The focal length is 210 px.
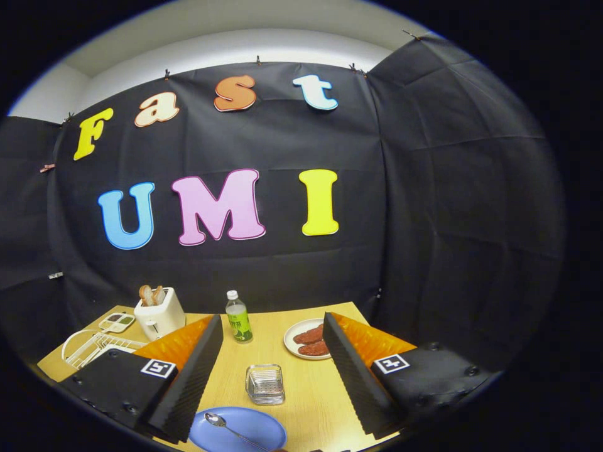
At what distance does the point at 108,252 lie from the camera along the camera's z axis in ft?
1.99

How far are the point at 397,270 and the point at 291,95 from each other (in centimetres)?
107.3

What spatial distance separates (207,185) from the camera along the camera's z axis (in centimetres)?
72.3

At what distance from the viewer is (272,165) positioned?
0.78 metres

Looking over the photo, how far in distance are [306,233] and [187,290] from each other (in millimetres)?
572

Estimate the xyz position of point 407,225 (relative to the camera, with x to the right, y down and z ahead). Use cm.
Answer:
(48.5, -0.7, 85.2)

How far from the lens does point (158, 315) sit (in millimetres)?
433

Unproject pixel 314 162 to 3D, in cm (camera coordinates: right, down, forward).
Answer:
(6.0, -30.6, 82.7)

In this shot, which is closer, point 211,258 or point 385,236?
point 211,258

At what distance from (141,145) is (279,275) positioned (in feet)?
2.94

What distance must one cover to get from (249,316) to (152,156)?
85.3cm

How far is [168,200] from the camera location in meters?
0.68

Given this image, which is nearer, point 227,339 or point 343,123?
point 227,339

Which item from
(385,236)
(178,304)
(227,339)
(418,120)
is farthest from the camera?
(385,236)

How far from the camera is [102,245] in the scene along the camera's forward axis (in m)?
0.59

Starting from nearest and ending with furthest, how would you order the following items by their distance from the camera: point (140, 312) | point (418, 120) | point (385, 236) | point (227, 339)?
point (140, 312)
point (227, 339)
point (418, 120)
point (385, 236)

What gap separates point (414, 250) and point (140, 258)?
1.19 metres

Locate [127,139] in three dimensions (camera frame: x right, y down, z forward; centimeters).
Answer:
(-75.8, -47.6, 59.4)

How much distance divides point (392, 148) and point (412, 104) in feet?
0.98

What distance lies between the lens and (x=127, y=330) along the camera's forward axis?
0.46m

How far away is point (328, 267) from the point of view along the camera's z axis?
2.887ft

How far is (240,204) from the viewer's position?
29.92 inches

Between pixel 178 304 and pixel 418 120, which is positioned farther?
pixel 418 120
